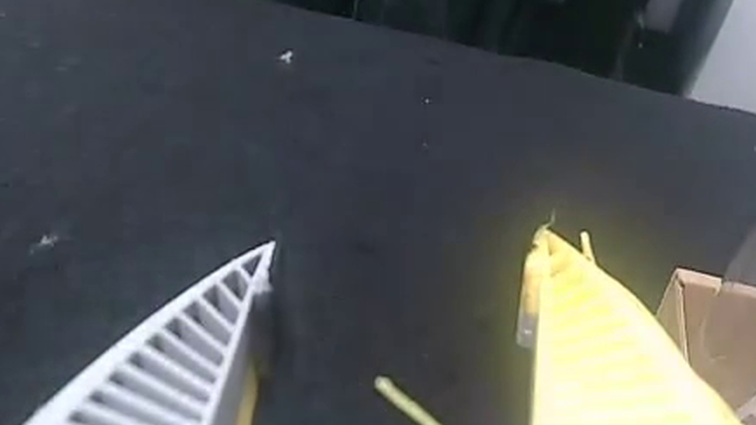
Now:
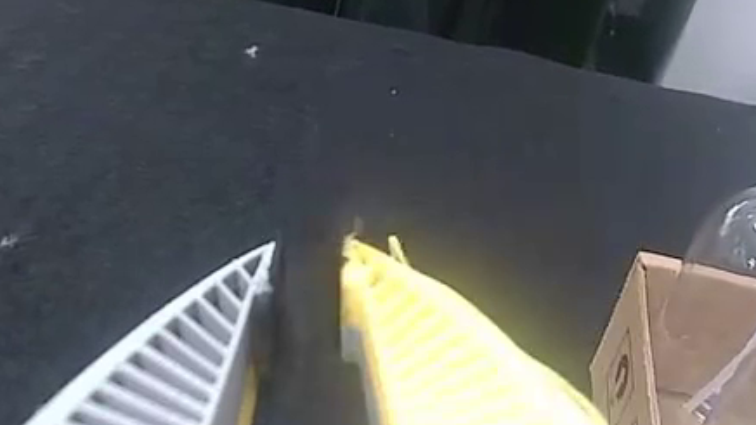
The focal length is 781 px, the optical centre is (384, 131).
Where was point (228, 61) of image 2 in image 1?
[262, 67]
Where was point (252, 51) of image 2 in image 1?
[287, 57]
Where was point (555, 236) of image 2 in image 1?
hidden
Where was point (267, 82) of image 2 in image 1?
[301, 89]
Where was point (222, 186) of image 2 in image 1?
[256, 191]
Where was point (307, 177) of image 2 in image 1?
[340, 184]
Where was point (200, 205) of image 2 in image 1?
[234, 209]
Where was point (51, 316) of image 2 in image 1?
[89, 315]
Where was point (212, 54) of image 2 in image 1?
[246, 60]
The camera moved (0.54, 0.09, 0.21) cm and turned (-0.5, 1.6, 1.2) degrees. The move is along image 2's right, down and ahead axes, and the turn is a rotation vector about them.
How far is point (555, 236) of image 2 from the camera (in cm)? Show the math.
Same point in image 1: hidden, so can't triangulate
Depth ≈ 36.1 cm
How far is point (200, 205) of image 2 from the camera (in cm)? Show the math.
Same point in image 1: (234, 209)
Lens distortion: small
With the camera's turn undone = (234, 209) rotated by (0.5, -1.6, -1.2) degrees = (213, 206)
Disparity in x = 213 - 200 = 13 px
Pixels from centre = 213 - 384 = -171 px
Depth = (focal length * move right - pixels from centre * move ahead) / disparity = (781 * 0.54 - (-171) * 0.21) / 13 = (421.74 - (-35.91)) / 13 = 457.65 / 13 = 35.2 cm
